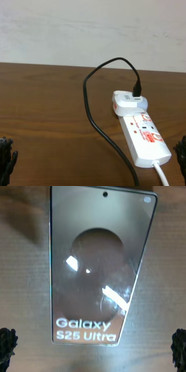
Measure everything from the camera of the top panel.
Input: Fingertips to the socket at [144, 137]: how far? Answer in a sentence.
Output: The socket at [144, 137] is located 231 millimetres from the end effector's fingertips.
